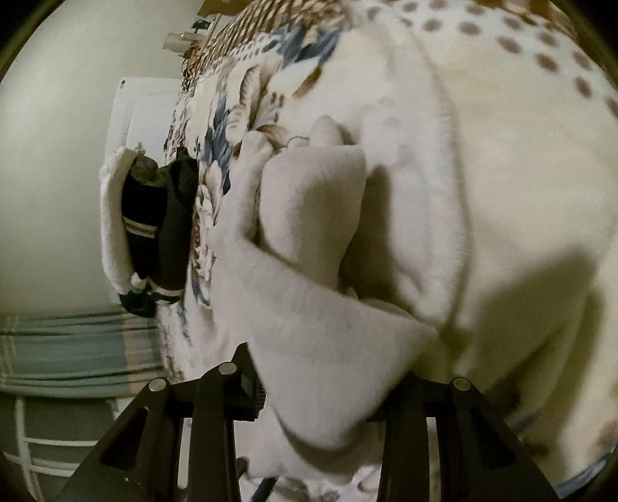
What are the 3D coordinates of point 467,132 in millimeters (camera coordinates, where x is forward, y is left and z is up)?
(69, -65, 53)

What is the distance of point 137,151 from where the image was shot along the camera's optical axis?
13.47 inches

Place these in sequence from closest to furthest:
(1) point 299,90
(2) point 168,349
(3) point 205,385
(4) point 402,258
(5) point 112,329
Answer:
(3) point 205,385 → (4) point 402,258 → (1) point 299,90 → (2) point 168,349 → (5) point 112,329

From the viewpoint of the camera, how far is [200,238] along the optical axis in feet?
1.11

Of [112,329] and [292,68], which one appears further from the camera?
[112,329]

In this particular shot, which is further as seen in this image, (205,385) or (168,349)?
(168,349)

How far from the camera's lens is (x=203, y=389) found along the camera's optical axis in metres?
0.07

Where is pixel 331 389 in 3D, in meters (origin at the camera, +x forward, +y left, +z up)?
(0.068, -0.008, -0.041)

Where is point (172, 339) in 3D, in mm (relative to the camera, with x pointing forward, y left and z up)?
(817, 550, -317)

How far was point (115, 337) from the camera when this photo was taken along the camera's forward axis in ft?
5.11

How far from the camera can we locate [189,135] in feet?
1.53

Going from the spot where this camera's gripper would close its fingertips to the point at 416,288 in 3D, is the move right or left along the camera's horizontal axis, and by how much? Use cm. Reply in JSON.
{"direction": "right", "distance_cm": 4.6}

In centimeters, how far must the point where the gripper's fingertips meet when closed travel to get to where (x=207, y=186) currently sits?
26.9

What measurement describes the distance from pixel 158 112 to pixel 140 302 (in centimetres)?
138.3

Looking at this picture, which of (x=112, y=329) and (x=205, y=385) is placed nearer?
(x=205, y=385)

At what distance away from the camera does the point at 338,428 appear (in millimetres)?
64

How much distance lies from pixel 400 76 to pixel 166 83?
1.99 meters

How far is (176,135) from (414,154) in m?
0.98

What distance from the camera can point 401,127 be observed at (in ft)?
0.30

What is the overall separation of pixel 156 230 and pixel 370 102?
0.44m

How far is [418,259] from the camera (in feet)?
0.30

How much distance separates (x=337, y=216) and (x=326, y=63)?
0.402 ft

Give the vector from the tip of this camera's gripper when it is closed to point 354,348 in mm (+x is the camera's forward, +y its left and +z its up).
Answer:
(-60, -13, 9)

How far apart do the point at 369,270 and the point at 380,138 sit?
2.60 inches

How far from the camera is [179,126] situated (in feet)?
2.33

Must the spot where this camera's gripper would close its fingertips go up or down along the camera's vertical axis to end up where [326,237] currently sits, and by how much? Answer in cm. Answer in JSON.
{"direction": "up", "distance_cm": 4.7}

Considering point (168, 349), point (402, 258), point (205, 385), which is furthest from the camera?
point (168, 349)
